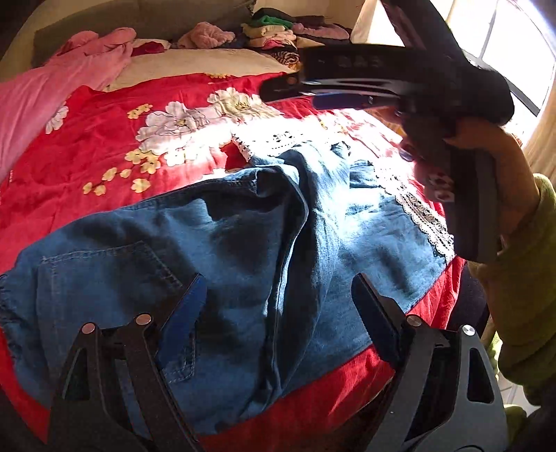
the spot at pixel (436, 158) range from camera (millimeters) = 106
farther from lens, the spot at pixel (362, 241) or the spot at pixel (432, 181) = spot at pixel (362, 241)
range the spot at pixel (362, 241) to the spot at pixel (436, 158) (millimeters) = 121
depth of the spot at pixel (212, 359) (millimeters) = 112
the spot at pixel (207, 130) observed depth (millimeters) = 277
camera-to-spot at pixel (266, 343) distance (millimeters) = 130
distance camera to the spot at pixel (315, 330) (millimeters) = 144
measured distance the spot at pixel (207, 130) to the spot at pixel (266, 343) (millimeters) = 276
